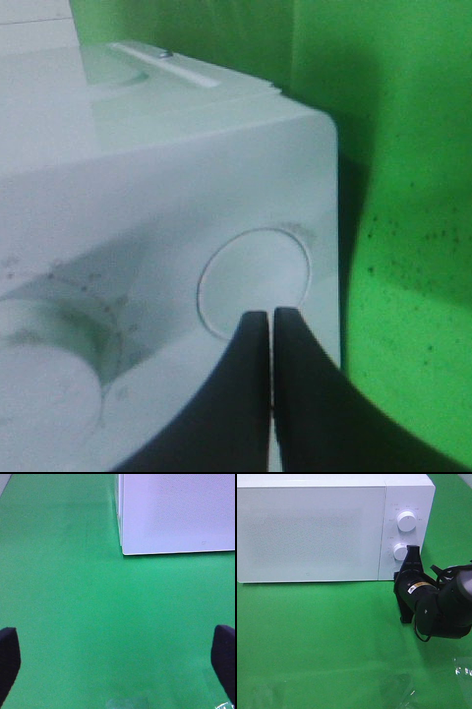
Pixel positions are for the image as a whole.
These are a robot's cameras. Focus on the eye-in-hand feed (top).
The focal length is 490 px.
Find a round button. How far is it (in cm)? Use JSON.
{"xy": [253, 266], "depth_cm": 14.0}
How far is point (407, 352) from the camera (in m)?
0.150
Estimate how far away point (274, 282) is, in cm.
14.5
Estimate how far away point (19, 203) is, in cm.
10.9
